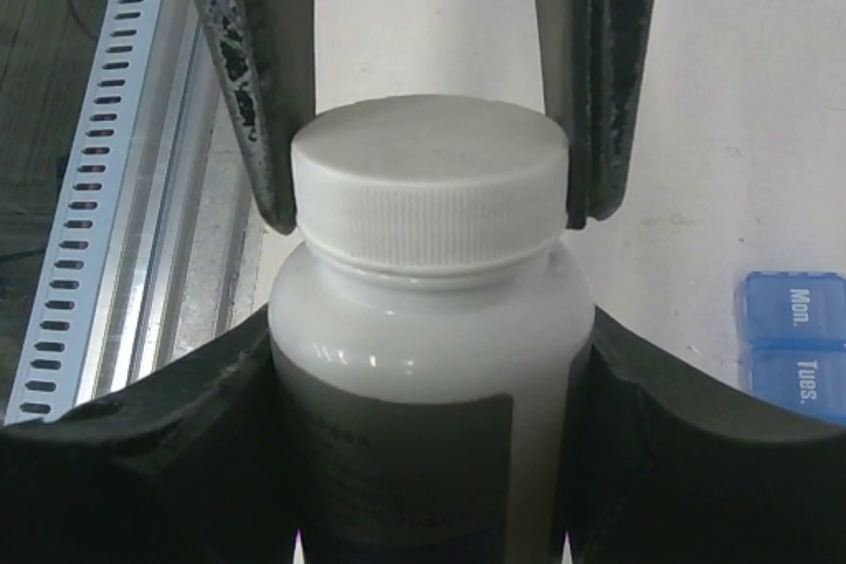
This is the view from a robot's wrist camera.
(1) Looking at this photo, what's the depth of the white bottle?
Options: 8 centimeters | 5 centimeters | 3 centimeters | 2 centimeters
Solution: 8 centimeters
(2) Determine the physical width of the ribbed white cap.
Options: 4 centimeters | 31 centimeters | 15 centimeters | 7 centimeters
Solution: 4 centimeters
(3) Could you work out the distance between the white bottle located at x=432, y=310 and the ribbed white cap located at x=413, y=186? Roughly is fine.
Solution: 2 centimeters
